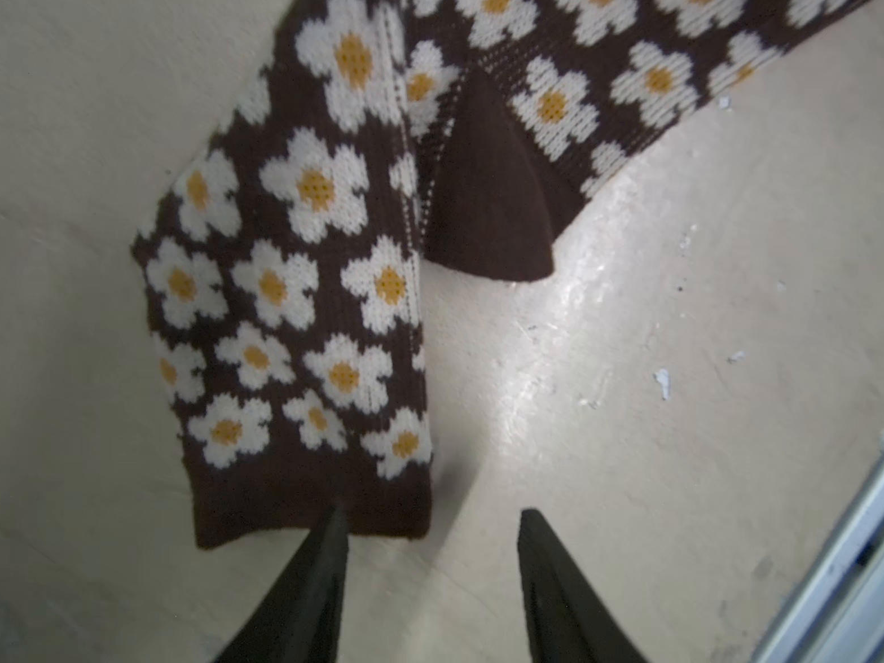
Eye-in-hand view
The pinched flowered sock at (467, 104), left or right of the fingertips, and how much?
0.005 metres right
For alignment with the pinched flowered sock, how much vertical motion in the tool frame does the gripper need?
0.089 metres up
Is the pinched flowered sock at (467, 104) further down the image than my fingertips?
no
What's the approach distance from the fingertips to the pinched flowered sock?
0.044 metres
